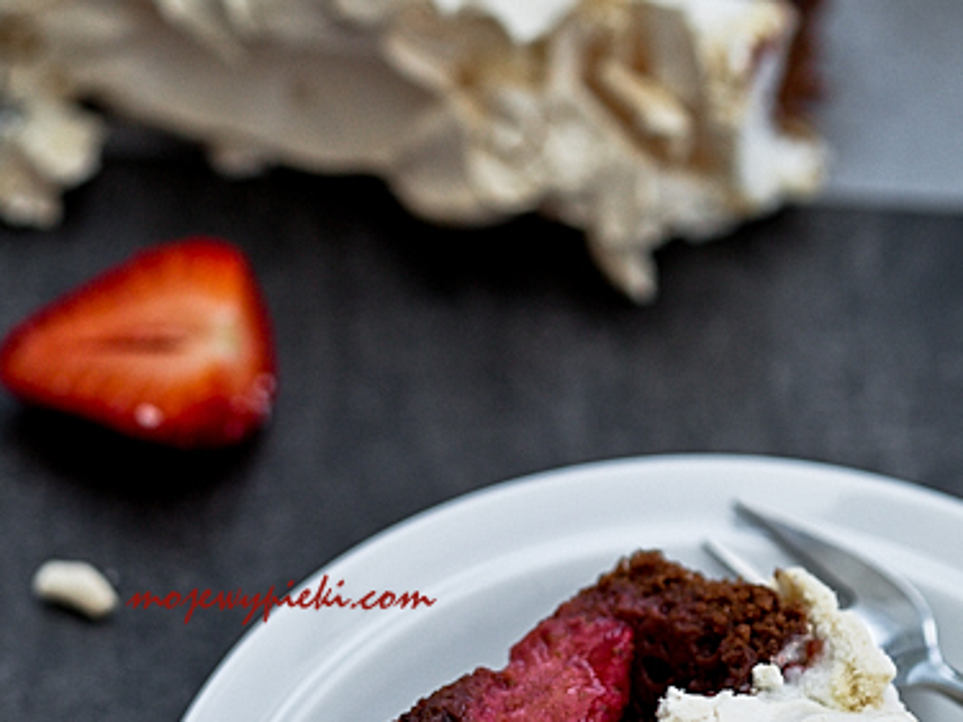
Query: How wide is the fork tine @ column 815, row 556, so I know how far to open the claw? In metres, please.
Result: 0.004 m.
